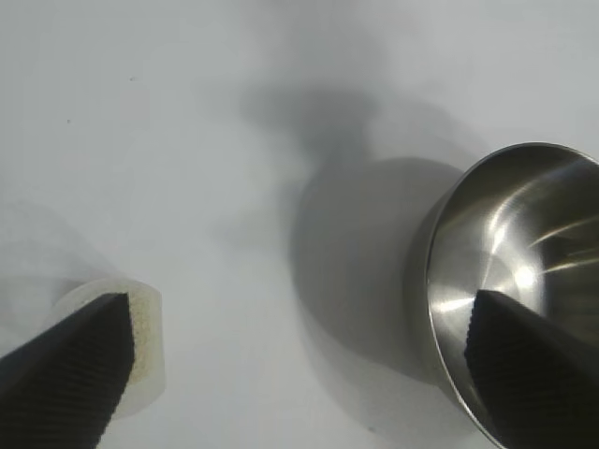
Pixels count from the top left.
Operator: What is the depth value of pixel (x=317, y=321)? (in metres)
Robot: 0.361
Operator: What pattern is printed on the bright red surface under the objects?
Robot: The surface is plain and whitish-grey, not red.
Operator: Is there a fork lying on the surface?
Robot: No, there is no fork in view.
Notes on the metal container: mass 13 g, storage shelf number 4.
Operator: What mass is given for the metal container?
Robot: The mass given for the metal container is 13 g.
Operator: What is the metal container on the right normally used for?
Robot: It is normally used for holding food or other things.
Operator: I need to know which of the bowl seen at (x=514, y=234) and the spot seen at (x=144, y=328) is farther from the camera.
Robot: bowl
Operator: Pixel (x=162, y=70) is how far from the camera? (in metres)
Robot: 0.365
